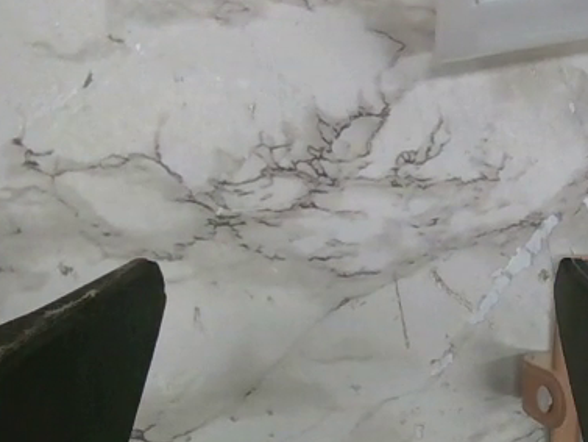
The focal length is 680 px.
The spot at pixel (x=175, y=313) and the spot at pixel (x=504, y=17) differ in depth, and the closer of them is the spot at pixel (x=504, y=17).
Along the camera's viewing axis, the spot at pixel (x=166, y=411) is 28.4 centimeters out.
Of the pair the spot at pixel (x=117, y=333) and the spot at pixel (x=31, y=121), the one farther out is the spot at pixel (x=31, y=121).
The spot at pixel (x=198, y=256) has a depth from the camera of 28.2 centimeters.
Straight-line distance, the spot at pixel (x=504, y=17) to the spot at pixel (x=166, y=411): 20.3 centimeters.
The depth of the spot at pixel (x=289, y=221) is 28.2 centimeters.
